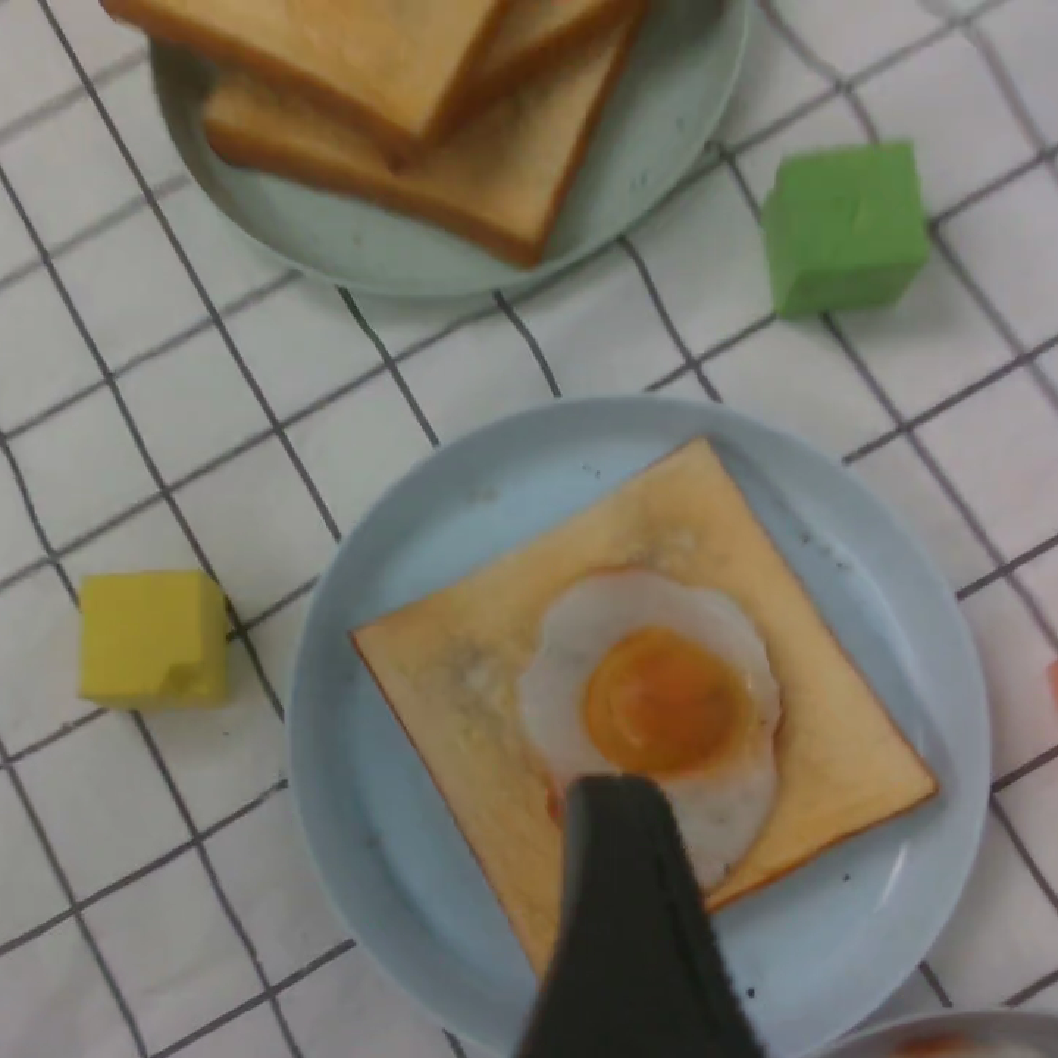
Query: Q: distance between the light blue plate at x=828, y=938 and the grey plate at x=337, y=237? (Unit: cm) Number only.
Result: 25.7
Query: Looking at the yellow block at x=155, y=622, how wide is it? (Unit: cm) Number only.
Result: 4.2
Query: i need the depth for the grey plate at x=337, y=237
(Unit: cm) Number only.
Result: 43.4
